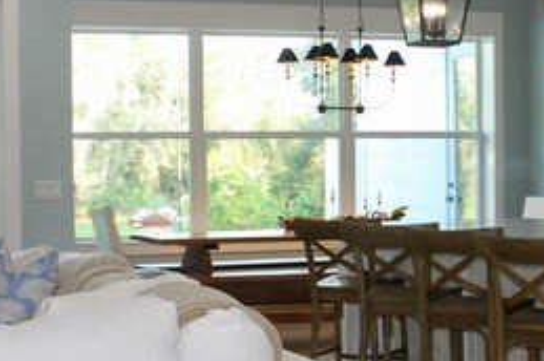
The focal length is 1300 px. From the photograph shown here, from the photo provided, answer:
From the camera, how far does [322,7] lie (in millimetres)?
10313

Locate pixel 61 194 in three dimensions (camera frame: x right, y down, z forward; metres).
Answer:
(-1.18, 0.08, 7.39)

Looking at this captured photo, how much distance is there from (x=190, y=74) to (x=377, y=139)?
1.68 metres

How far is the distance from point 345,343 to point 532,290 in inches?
104

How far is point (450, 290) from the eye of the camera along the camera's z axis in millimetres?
5778

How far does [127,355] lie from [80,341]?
124 millimetres

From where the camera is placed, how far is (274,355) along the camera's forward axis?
11.9ft

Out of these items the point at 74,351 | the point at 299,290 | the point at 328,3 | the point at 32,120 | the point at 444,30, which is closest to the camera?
the point at 74,351

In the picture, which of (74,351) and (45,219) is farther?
(45,219)

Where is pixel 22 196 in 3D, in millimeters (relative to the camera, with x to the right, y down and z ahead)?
(-1391, 89, 7312)

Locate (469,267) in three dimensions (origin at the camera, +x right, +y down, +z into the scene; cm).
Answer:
(89, 39, 582)

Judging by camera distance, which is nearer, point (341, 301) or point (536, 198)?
point (341, 301)

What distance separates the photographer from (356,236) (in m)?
5.99

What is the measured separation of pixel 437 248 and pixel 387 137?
18.1 ft

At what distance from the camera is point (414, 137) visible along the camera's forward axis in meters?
10.9

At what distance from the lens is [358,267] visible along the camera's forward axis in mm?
6114

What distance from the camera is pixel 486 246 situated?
16.2 feet

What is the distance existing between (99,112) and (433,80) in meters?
2.88

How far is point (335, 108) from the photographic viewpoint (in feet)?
33.9

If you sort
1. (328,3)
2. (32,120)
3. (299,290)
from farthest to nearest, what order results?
1. (328,3)
2. (299,290)
3. (32,120)

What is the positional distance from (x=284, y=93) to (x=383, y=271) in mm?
4657

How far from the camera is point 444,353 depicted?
6.55 metres

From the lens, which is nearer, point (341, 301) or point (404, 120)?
point (341, 301)
